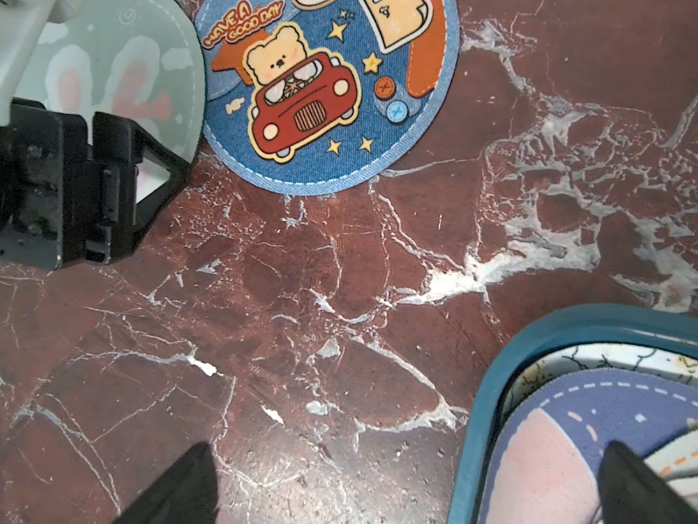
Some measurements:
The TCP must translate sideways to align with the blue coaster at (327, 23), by 0.051 m left.
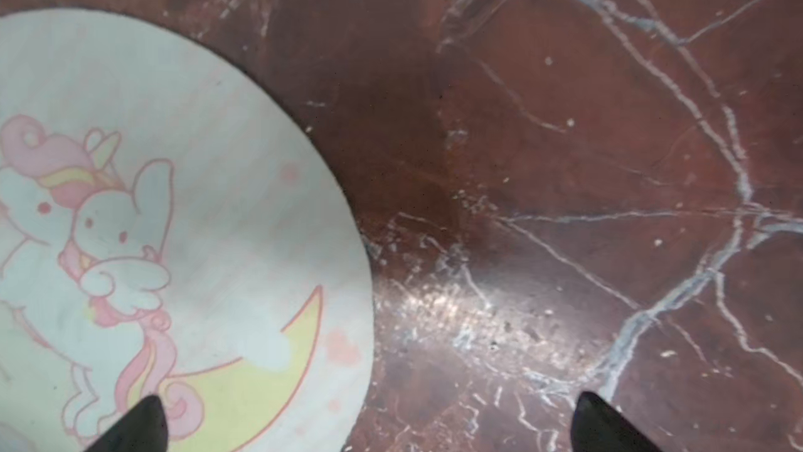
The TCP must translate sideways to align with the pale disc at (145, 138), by 0.068 m left.
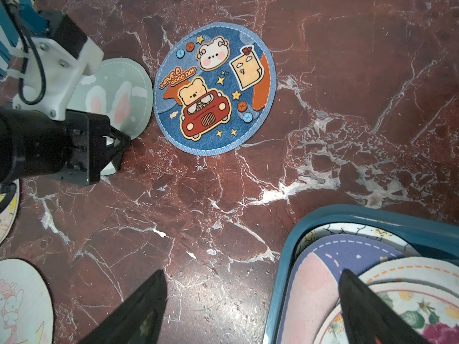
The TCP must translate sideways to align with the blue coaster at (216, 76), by 0.050 m left.
